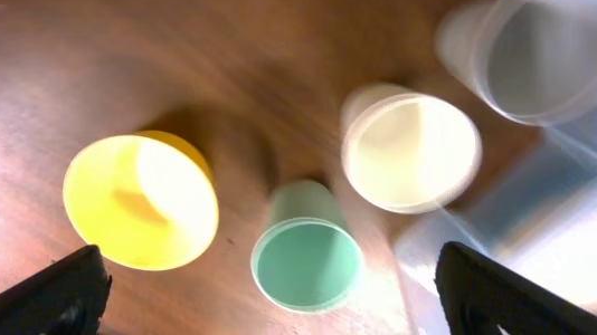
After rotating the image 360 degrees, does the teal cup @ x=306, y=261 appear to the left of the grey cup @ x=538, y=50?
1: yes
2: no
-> 1
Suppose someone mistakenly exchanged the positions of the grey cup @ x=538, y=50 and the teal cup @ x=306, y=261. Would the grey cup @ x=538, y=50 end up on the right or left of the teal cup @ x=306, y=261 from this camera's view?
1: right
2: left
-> 2
